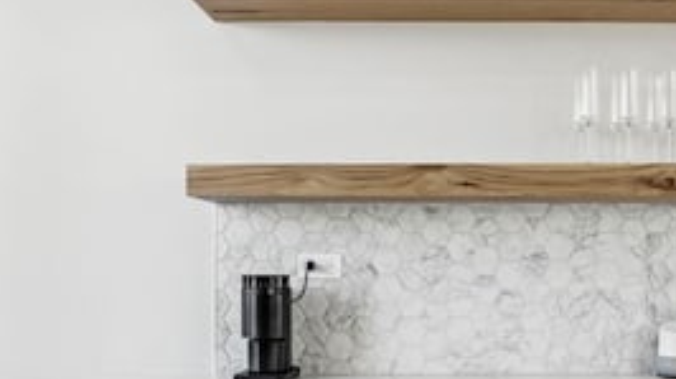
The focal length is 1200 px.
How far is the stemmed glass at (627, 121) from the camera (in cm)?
299.8
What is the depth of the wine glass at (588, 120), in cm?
300.2
